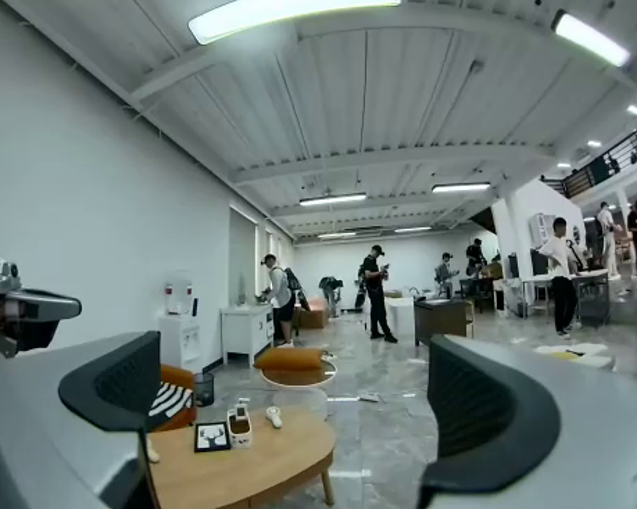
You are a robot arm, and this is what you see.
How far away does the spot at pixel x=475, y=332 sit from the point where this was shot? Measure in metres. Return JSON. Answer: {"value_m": 2.759}
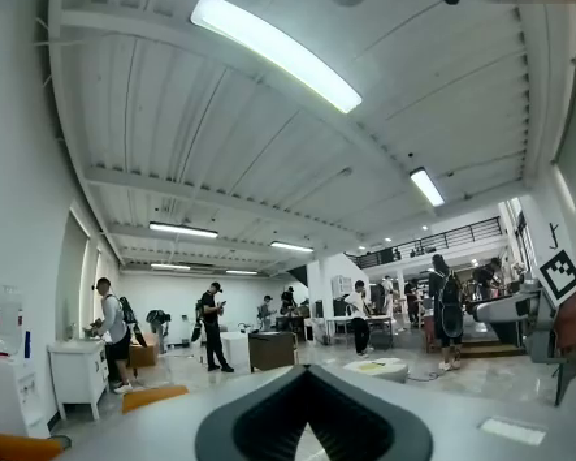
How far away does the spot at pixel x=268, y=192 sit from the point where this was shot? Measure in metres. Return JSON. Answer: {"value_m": 3.056}
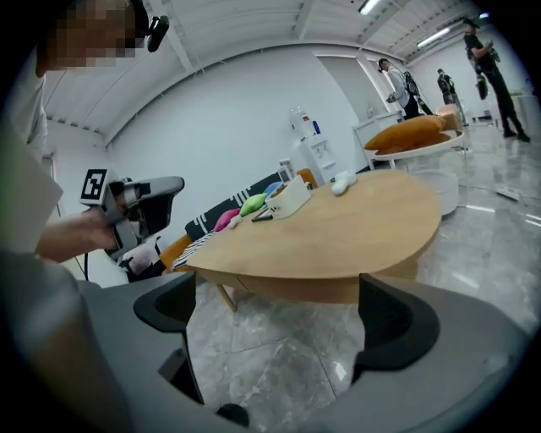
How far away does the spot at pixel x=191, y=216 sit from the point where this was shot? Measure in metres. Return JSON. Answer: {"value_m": 1.616}
